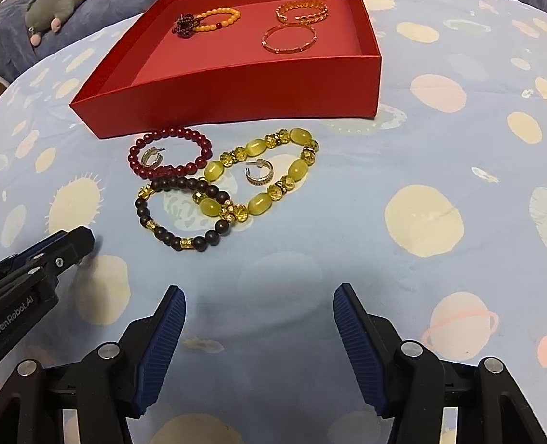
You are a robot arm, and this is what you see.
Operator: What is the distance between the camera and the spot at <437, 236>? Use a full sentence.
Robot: The picture puts the spot at <437, 236> at a depth of 146 millimetres.
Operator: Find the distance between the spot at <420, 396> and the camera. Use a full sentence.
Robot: The camera's distance to the spot at <420, 396> comes out to 58 millimetres.
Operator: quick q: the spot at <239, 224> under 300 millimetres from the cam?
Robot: yes
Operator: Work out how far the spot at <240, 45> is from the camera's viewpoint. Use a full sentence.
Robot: Measured from the camera, the spot at <240, 45> is 263 millimetres away.
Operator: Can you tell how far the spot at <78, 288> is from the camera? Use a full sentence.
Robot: Looking through the camera, the spot at <78, 288> is about 170 millimetres away.
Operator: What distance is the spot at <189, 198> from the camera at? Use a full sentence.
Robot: By my estimate, the spot at <189, 198> is 186 millimetres from the camera.
